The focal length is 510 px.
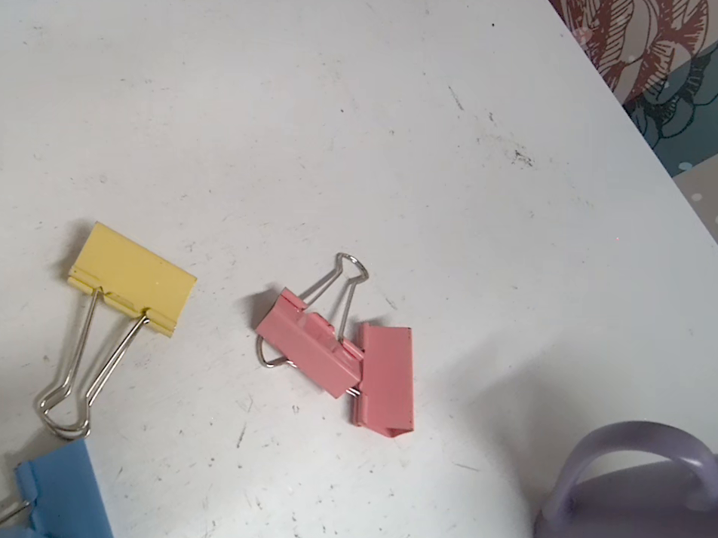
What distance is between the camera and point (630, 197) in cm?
51.6

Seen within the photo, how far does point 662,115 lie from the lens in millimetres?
643

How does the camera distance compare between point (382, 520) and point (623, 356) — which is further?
point (623, 356)

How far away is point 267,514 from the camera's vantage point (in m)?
0.216

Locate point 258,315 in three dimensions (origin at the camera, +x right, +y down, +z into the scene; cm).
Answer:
(-5.2, 2.2, 25.4)

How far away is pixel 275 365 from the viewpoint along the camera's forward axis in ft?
0.810

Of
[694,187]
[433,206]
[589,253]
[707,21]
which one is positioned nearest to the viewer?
[433,206]

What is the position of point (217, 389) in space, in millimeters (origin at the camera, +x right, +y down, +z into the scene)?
(-65, 52, 224)

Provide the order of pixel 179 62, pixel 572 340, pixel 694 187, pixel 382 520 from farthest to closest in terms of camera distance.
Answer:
pixel 694 187
pixel 572 340
pixel 179 62
pixel 382 520

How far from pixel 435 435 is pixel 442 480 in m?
0.021

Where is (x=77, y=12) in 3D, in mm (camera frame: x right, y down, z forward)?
(-156, -136, 260)

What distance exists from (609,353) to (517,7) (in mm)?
320

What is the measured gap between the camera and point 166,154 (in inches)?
10.15

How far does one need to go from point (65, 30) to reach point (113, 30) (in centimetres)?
2.7

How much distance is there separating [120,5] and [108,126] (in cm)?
8.4

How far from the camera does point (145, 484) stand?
189 millimetres

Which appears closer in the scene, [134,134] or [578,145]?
[134,134]

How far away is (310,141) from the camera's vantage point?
32.5cm

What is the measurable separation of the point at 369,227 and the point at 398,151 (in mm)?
69

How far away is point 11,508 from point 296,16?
1.096 ft

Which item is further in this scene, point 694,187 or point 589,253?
point 694,187

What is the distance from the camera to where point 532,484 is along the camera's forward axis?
317 mm

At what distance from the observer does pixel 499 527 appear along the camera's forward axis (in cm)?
29.1
